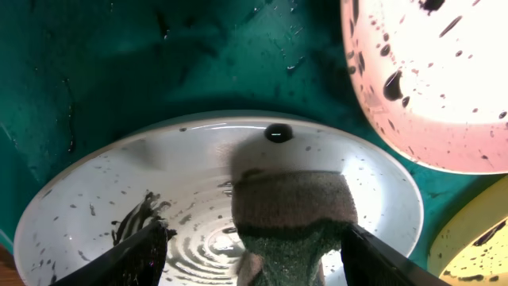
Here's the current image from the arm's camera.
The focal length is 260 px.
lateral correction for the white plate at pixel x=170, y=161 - Left
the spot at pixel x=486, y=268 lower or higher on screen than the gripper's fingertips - Lower
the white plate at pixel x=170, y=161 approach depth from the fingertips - 0.6 inches
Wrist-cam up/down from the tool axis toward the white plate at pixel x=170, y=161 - Up
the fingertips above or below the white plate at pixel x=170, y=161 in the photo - Below
